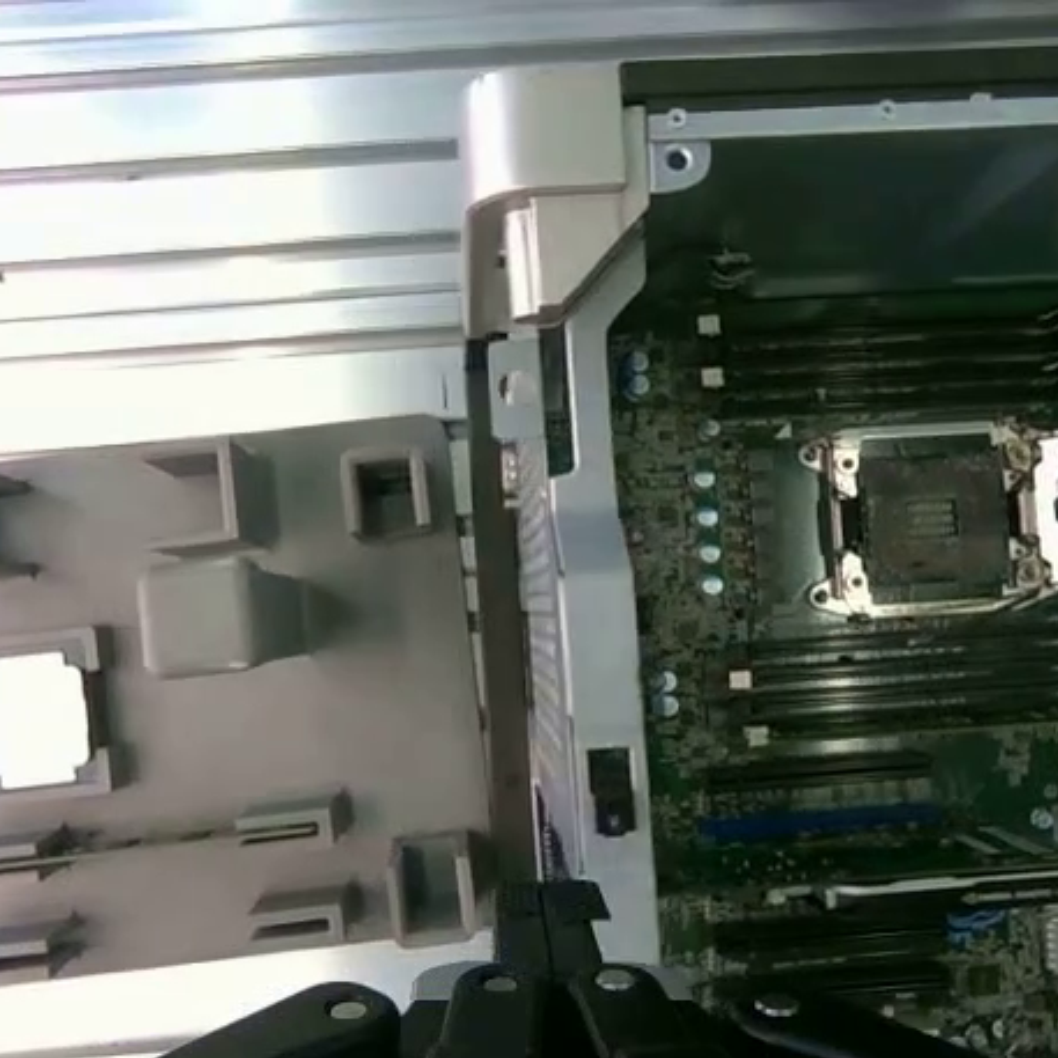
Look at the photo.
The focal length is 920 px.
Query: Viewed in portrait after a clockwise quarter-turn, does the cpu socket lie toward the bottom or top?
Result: Bottom.
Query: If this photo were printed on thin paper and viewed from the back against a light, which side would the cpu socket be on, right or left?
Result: Left.
